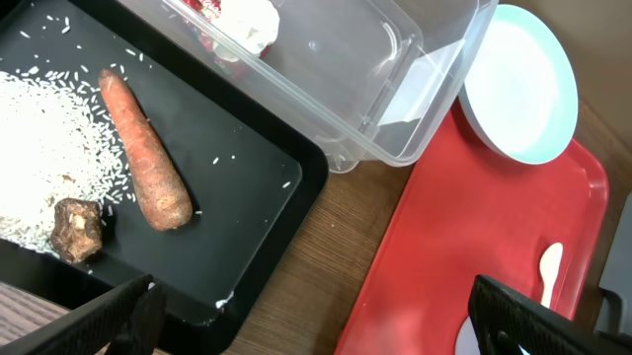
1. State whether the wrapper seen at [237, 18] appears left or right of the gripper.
left
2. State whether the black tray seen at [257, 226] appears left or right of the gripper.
left
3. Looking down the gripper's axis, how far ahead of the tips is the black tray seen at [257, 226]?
17 cm
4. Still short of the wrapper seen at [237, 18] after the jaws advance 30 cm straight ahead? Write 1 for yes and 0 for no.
0
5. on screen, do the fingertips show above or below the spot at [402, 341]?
above
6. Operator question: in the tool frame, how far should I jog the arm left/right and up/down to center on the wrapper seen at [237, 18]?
left 6 cm, then up 7 cm
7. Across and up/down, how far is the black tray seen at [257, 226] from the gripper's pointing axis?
left 5 cm, then down 9 cm
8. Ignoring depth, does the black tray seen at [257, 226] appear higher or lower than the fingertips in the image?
higher
